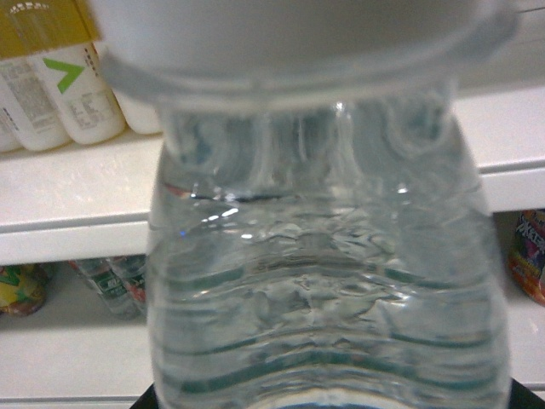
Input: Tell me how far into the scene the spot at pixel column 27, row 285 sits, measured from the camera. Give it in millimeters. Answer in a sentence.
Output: The camera is separated from the spot at pixel column 27, row 285 by 598 millimeters.
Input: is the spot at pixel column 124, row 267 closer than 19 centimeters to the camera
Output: Nope
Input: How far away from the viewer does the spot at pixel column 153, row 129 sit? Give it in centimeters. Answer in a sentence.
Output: In camera coordinates, the spot at pixel column 153, row 129 has a depth of 37.7 centimeters.
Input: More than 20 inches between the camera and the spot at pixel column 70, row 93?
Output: Nope
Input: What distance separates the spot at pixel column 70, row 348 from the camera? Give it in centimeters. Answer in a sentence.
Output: The estimated depth of the spot at pixel column 70, row 348 from the camera is 54.0 centimeters.
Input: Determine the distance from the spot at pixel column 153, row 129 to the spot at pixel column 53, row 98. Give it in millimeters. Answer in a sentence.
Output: Taking depth into account, the spot at pixel column 153, row 129 and the spot at pixel column 53, row 98 are 106 millimeters apart.
